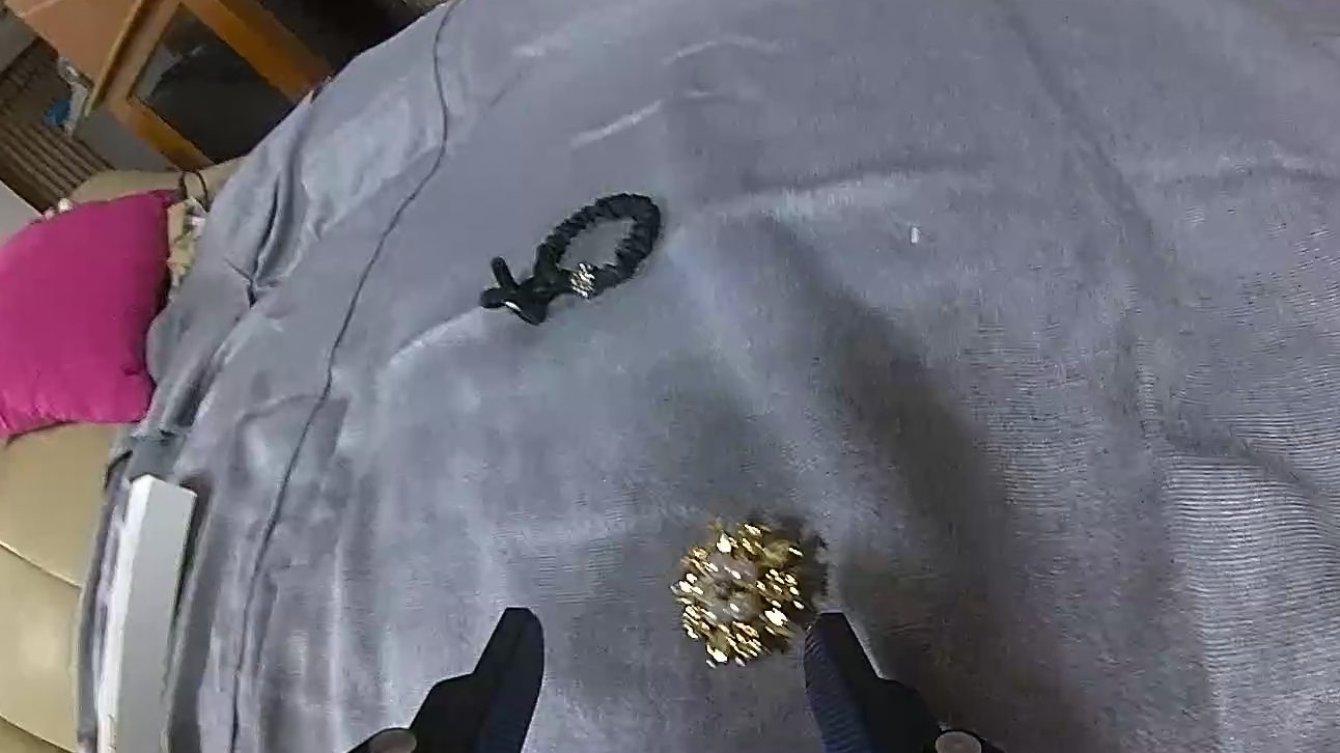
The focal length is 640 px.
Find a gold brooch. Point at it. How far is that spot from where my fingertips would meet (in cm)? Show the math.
Where the fingertips would meet: pixel (671, 631), depth ≈ 12.9 cm
Gold brooch: pixel (745, 591), depth ≈ 15.4 cm
Forward = object depth - fingertip depth = 15.4 - 12.9 = 2.5 cm
Right of the fingertips ≈ 1.8 cm
Down from the fingertips ≈ -0.3 cm
Distance = sqrt(forward^2 + right^2 + down^2) = sqrt(2.5^2 + 1.8^2 + (-0.3)^2) = 3.1 cm
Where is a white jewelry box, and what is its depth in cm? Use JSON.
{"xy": [136, 639], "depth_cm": 33.2}
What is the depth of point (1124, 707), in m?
0.100
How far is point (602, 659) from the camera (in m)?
0.176
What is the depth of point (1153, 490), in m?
0.116
